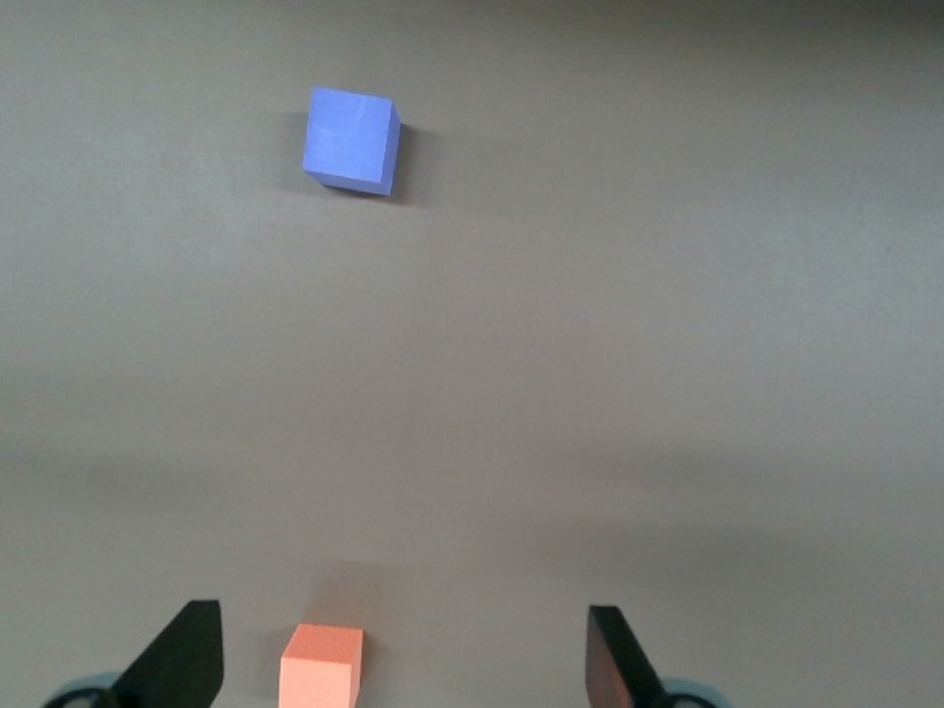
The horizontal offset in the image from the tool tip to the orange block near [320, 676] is 4 inches left.
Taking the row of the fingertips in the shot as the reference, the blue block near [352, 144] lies above it.
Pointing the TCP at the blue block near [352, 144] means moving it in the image up.
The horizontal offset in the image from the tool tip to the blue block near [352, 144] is 2 inches left.
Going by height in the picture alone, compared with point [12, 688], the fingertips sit higher.
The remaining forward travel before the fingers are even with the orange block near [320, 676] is 13 inches.
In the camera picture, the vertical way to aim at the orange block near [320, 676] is down.
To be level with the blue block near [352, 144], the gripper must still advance 13 inches.
